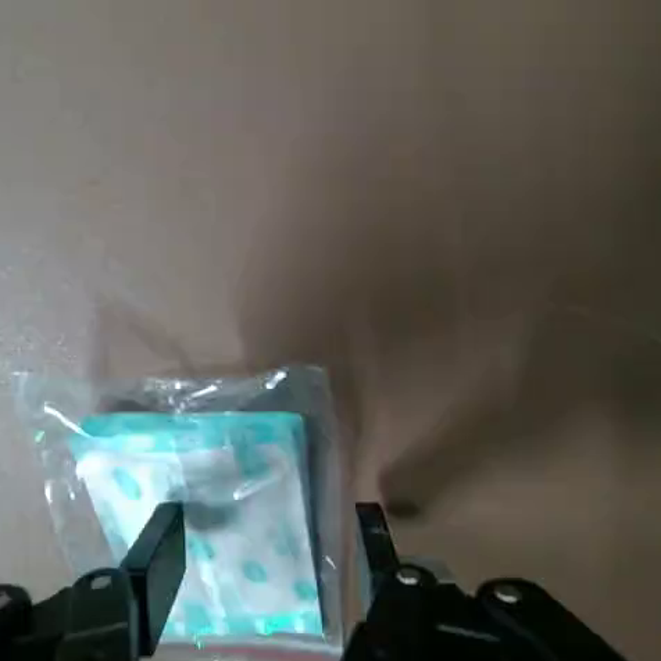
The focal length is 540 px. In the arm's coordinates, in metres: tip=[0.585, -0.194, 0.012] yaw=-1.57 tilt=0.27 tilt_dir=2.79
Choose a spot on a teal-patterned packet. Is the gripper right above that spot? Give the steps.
Teal-patterned packet: at (208, 521)
Spot straight below the gripper: (274, 514)
Error right in the image: about -0.019 m
Error up in the image: about -0.001 m
Image right, in the arm's axes = (cos(yaw), sin(yaw)) = (cos(-1.57), sin(-1.57)) = (0.001, -1.000)
Image up, in the arm's axes = (-sin(yaw), cos(yaw)) = (1.000, 0.001)
Move = error right * image right + error up * image up = -0.019 * (0.001, -1.000) + (-0.001) * (1.000, 0.001) = (-0.001, 0.019) m
Target = tip + move = (0.585, -0.194) + (-0.001, 0.019) = (0.584, -0.175) m
Length of the move = sqrt((-0.001)^2 + 0.019^2) = 0.019 m
Lined up (within 0.02 m)? 0.019 < 0.02, so yes
